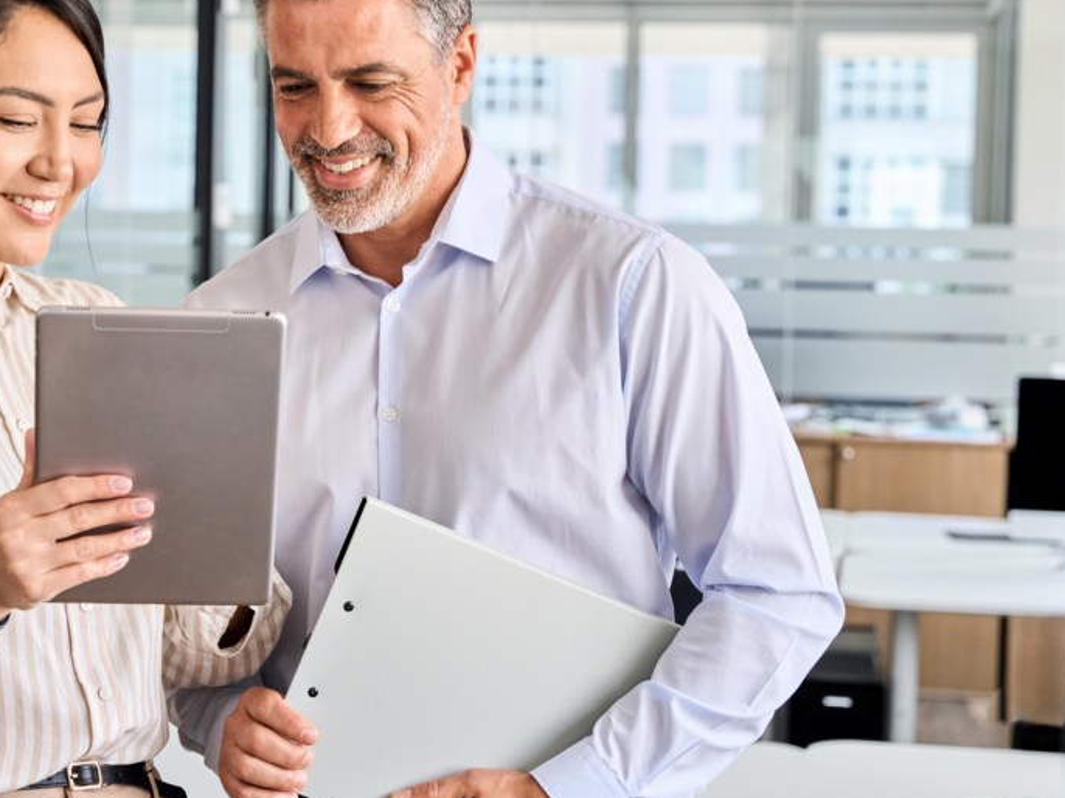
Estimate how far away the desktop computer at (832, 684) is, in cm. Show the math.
Opposite edges: (849, 626), (848, 739)
Real size ≈ 29.3 cm
Size in pixels = √((849 − 848)² + (739 − 626)²) = 113 px
Focal length ≈ 1820 px
Depth = focal length × real size ÷ size in pixels = 1820 × 29.3 ÷ 113 = 471.9 cm
